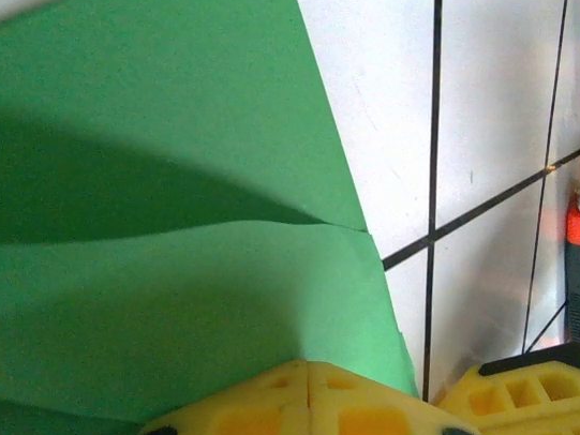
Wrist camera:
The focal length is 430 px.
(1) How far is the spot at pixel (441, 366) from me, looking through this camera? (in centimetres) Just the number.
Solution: 14.9
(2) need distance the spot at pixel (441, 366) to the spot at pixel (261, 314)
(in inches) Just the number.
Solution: 3.8
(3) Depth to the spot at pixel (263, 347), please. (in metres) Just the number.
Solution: 0.084
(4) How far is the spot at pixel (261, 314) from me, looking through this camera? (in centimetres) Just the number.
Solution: 8.2
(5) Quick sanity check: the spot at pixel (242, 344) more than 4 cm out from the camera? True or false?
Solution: True.
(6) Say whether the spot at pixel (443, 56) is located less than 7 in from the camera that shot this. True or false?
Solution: True.
